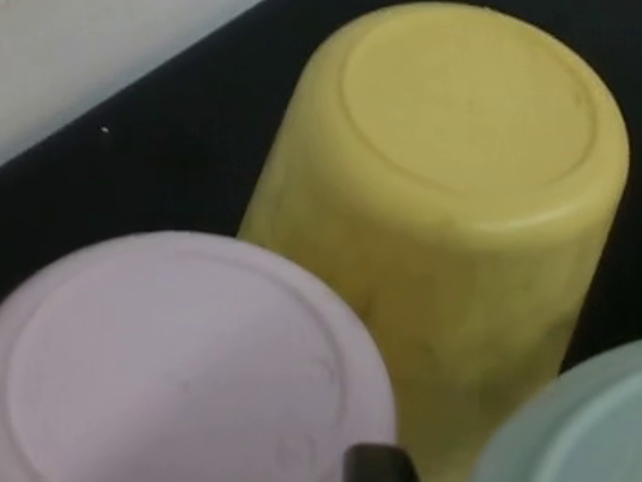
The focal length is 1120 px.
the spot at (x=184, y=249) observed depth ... 14.8 centimeters
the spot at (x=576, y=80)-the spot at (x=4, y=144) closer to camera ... the spot at (x=576, y=80)
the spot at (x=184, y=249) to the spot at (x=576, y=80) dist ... 8.2 centimeters
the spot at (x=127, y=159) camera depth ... 34.8 centimeters
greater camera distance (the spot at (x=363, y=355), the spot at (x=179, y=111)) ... the spot at (x=179, y=111)
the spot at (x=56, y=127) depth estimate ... 34.8 centimeters
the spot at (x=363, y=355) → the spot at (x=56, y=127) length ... 22.9 centimeters
